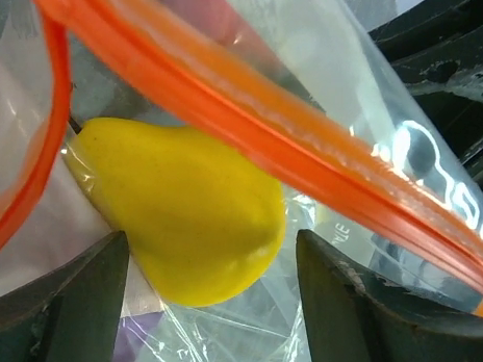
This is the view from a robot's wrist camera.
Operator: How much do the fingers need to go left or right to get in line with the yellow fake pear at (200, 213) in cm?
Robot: 0.4 cm left
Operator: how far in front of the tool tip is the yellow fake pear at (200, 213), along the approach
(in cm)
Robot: 0.7 cm
